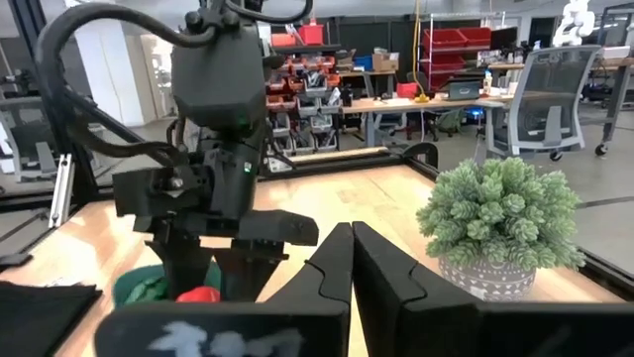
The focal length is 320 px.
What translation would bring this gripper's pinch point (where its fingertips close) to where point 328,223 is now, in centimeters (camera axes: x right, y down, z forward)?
(0.5, 5.2, 40.5)

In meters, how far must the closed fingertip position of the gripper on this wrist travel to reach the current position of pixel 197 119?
0.153

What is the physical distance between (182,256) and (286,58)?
6.706ft

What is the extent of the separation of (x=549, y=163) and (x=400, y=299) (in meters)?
3.807

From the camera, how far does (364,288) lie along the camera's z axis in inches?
3.26

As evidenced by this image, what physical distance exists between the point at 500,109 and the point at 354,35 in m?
2.104

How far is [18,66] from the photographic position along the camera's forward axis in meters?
3.586

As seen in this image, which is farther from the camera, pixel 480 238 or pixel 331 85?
pixel 331 85

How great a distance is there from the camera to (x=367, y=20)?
3754mm

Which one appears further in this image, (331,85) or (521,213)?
(331,85)

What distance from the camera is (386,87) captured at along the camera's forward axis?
366.5cm

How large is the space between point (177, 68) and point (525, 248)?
29.3cm

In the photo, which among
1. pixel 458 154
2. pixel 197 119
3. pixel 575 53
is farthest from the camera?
pixel 458 154

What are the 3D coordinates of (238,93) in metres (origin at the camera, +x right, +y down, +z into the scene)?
(-0.052, -0.056, 0.209)

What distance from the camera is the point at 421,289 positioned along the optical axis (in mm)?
61

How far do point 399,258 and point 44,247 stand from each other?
61.3 centimetres

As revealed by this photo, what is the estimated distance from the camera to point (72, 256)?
461 millimetres

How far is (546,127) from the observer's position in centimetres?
207.4

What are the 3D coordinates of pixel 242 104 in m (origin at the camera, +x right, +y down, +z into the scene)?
(-0.050, -0.049, 0.211)

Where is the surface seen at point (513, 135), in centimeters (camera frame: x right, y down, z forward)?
(126.5, -28.4, 206.6)

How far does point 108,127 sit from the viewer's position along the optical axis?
0.637 metres

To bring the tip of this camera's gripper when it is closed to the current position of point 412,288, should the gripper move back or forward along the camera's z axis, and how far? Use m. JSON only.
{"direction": "back", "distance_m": 0.048}

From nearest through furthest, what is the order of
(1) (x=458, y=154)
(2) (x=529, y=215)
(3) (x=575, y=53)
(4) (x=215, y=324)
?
(4) (x=215, y=324) < (2) (x=529, y=215) < (3) (x=575, y=53) < (1) (x=458, y=154)

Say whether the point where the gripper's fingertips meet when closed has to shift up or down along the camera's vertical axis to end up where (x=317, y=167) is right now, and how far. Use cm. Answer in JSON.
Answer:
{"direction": "up", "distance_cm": 4.7}

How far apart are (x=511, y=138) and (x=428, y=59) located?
2.036 meters

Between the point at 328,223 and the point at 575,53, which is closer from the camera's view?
the point at 328,223

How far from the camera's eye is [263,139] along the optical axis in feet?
0.940
